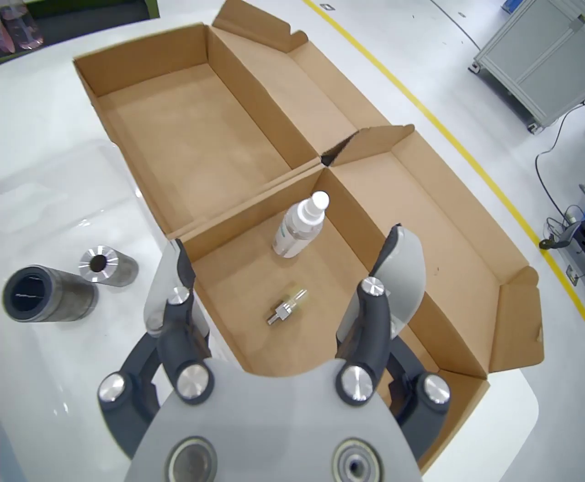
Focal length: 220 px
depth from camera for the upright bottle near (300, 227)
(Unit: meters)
0.21

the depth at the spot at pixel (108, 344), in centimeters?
24

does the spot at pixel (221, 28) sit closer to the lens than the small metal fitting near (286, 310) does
No

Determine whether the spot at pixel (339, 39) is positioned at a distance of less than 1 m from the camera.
No

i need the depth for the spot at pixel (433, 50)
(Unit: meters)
1.94

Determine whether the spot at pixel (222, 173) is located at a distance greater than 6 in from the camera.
Yes

